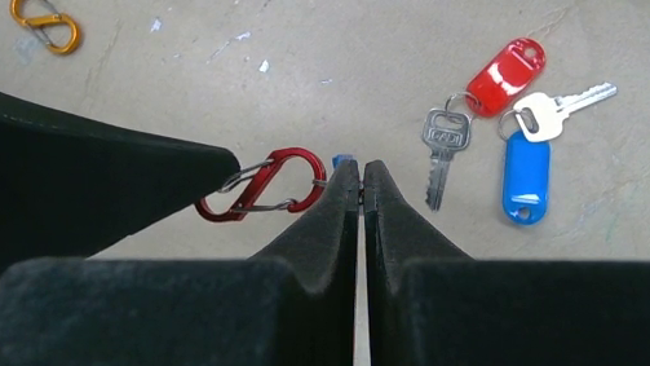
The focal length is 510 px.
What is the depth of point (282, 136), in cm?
28.0
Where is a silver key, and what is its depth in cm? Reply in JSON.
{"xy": [445, 133], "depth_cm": 26.7}
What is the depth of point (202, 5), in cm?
29.3
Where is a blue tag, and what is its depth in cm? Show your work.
Pixel: (522, 194)
Edge pixels: (524, 224), (528, 141)
Size in the image = √((528 - 524)² + (224 - 141)²) = 83 px
Real size ≈ 4.1 cm
Depth = focal length × real size / size in the image = 510 × 4.1 / 83 = 25.2 cm
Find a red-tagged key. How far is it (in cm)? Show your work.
Pixel: (517, 65)
Edge pixels: (472, 110), (539, 44)
Size in the image = √((539 - 472)² + (110 - 44)²) = 94 px
Real size ≈ 4.9 cm
Depth = focal length × real size / size in the image = 510 × 4.9 / 94 = 26.6 cm
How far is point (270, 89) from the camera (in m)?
0.283
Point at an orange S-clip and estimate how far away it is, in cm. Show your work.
Pixel: (35, 23)
Edge pixels: (34, 34), (56, 9)
Size in the image = √((56 - 34)² + (34 - 9)²) = 33 px
Real size ≈ 2.0 cm
Depth = focal length × real size / size in the image = 510 × 2.0 / 33 = 30.9 cm
